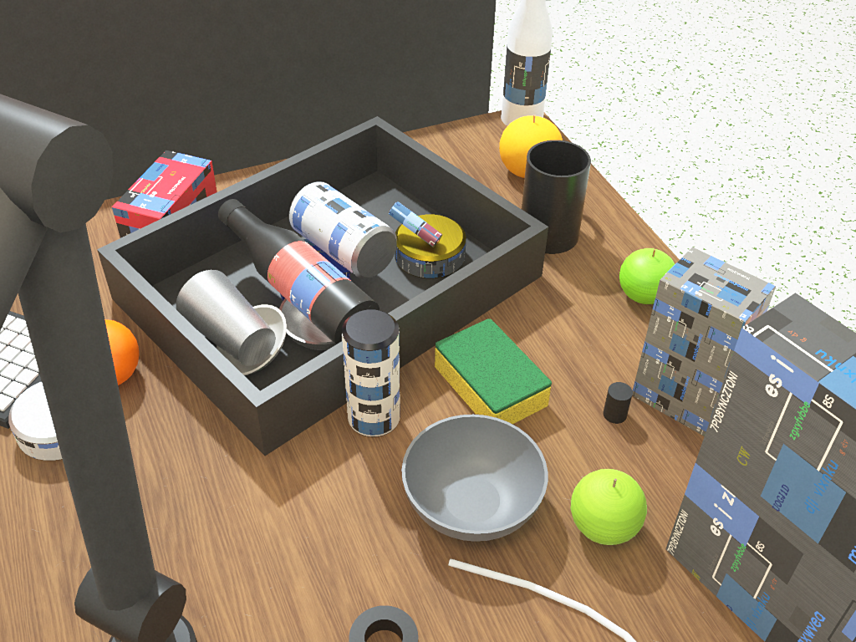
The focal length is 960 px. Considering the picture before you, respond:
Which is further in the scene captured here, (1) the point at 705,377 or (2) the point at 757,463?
(1) the point at 705,377

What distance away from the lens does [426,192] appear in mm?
1219

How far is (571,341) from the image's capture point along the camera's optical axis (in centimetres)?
106.7

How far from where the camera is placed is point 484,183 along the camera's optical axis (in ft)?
4.17

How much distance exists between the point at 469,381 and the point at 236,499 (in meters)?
0.26

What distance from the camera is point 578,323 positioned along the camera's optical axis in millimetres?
1087

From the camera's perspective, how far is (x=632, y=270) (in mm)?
1079

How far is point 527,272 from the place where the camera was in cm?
111.6

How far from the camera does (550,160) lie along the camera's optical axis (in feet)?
3.81

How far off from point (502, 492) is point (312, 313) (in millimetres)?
266

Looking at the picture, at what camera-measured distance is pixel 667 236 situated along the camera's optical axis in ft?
7.85

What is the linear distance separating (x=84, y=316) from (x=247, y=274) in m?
0.61

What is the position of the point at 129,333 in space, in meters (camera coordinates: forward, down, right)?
(0.995, 0.013, -0.309)

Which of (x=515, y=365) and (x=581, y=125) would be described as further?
(x=581, y=125)

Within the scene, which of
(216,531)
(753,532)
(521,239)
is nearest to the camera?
(753,532)

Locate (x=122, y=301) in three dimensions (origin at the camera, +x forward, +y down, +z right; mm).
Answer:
(1076, -22, -341)

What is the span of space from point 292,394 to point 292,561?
0.16m
